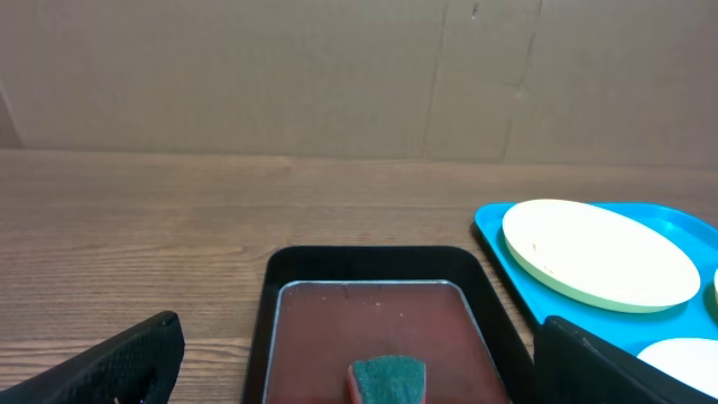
Input: Seen from my wrist camera, is the dark green sponge above or below my line, and how far?
Output: Down: 13.4 cm.
Input: Along the approach vector, what's the offset from the TCP to the black tray at (300, 263)?
Output: 20.6 cm.
Input: Can you see if the black tray at (300, 263) is left of the fingertips?
Output: Yes.
Input: How far do I need to slide sideways to line up with the dark green sponge?
Output: Right: 2.0 cm.
Input: How much further along its pointing direction must the tool tip go to reach the level of the dark green sponge?
Output: 9.2 cm.
